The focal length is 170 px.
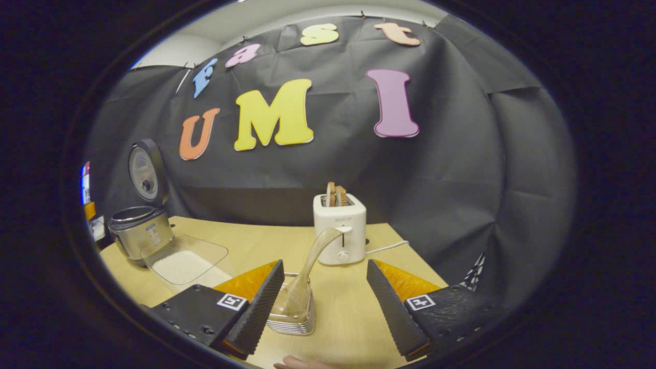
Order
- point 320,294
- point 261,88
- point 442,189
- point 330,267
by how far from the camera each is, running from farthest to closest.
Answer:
point 261,88 → point 442,189 → point 330,267 → point 320,294

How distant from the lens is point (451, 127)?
1.483ft

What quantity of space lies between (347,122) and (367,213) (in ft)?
1.199

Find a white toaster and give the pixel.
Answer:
(339, 226)

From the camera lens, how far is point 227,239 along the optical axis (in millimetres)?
478

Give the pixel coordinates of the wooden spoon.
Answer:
(316, 254)

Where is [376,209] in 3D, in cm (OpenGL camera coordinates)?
(17.2, -9.7, -58.5)

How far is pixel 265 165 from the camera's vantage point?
603 millimetres

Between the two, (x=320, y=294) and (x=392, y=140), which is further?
(x=392, y=140)

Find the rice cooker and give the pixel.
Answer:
[136,233]

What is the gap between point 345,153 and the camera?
1.803 feet

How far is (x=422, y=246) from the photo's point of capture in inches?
20.83

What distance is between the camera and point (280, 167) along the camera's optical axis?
594 mm

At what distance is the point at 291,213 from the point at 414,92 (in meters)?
0.684

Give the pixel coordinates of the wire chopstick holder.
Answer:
[293, 314]

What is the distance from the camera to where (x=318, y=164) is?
22.42 inches

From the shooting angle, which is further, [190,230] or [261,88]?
[261,88]

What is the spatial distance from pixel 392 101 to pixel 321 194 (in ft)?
1.429

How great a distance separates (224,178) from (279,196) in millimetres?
276

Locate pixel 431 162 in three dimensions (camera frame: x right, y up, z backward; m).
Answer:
(0.350, 0.092, -0.501)

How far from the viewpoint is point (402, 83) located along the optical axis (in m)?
0.463
